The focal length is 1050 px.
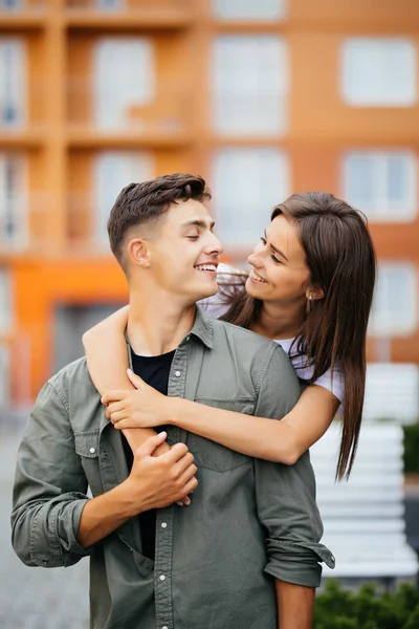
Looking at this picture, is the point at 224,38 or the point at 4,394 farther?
the point at 224,38

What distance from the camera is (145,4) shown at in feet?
79.2

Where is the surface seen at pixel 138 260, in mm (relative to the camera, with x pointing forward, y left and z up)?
(2535, 171, 130)

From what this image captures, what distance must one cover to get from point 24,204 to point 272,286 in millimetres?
21408

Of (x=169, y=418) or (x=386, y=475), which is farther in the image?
(x=386, y=475)

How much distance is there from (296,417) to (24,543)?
0.71 m

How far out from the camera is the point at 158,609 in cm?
237

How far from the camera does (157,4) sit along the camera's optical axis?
24094mm

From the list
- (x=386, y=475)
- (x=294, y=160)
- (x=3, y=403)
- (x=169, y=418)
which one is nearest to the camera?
(x=169, y=418)

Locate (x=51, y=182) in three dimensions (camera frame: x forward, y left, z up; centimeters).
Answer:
(2295, 345, 288)

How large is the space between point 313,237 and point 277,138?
20.9 metres

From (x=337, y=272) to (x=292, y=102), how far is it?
21.5 metres

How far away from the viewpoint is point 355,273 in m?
2.69

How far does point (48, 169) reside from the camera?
74.9 feet

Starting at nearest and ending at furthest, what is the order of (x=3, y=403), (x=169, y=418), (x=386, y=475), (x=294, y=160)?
(x=169, y=418) < (x=386, y=475) < (x=3, y=403) < (x=294, y=160)

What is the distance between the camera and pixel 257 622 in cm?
239

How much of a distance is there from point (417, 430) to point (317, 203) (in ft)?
19.3

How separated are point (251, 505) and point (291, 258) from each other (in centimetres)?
71

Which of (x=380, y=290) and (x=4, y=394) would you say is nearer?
(x=4, y=394)

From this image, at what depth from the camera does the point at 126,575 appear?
2416mm

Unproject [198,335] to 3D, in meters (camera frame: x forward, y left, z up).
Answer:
(2.51, 0.03, -0.05)

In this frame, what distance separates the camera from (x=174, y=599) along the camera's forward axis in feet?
7.78

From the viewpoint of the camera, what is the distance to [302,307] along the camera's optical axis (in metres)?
2.93
